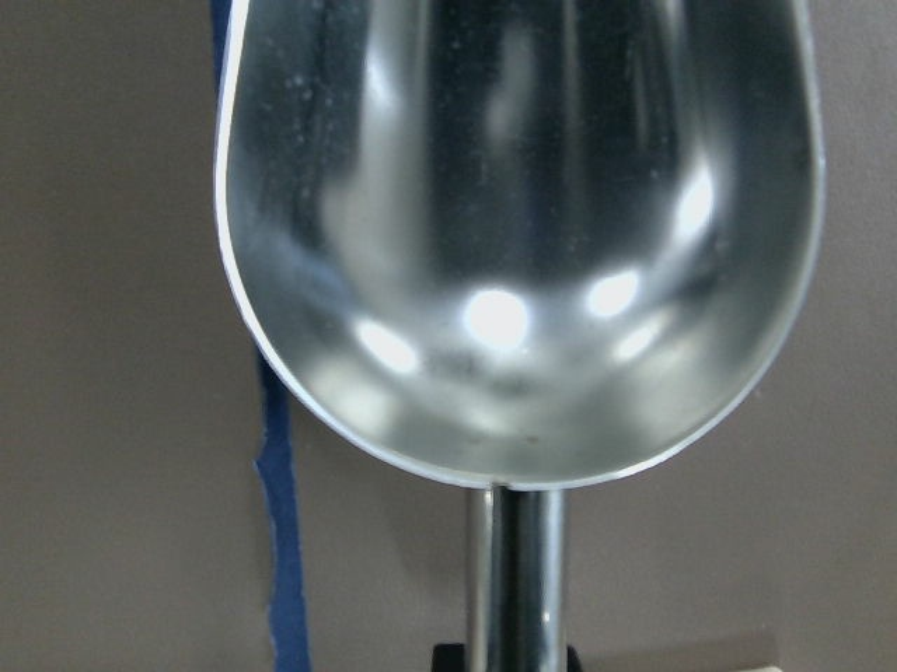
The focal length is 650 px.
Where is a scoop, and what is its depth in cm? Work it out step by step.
Location: (519, 224)
Opposite edges: (254, 336), (785, 336)
Size in the image = 785 - 254 = 531 px
Real size ≈ 10.1 cm
Depth = focal length * real size / size in the image = 650 * 10.1 / 531 = 12.4 cm
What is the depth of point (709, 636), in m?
0.183
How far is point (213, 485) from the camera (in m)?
0.162
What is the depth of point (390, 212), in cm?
12.8
